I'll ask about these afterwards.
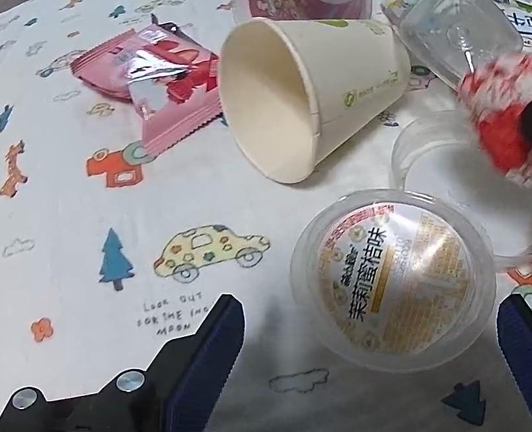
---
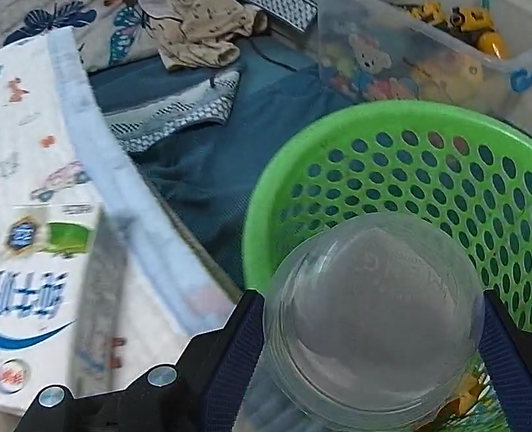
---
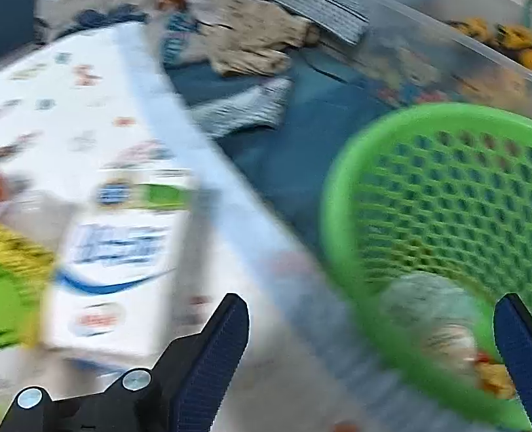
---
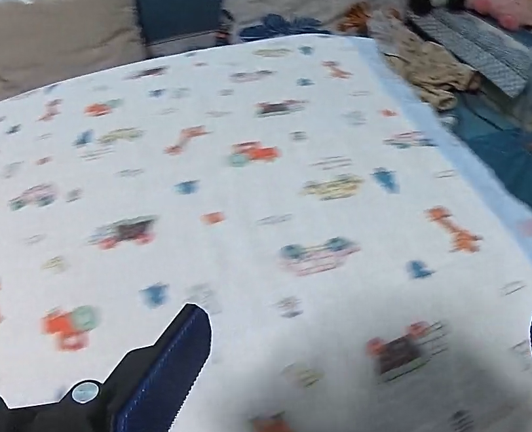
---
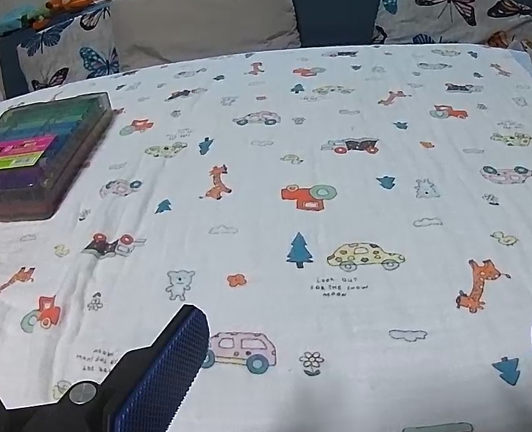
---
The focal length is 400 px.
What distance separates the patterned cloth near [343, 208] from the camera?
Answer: approx. 0.316 m
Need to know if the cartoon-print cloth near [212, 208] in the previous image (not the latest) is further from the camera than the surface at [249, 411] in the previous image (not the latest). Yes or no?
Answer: yes
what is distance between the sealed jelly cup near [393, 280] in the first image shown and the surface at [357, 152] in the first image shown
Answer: approx. 0.092 m
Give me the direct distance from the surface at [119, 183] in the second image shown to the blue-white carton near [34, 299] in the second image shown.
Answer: approx. 0.115 m
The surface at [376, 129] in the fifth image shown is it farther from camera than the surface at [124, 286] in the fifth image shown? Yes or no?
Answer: yes
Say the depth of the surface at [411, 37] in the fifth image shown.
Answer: approx. 1.128 m
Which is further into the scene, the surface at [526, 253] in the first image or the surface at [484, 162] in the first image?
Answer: the surface at [484, 162] in the first image
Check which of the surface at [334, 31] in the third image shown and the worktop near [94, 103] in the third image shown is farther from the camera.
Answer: the surface at [334, 31] in the third image shown
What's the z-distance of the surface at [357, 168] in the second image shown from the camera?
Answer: approx. 0.323 m
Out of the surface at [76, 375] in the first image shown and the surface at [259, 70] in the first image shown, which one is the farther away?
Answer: the surface at [259, 70] in the first image shown
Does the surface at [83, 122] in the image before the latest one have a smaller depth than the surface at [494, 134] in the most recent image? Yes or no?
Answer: no
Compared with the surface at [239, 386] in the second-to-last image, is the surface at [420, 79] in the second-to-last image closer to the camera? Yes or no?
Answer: no
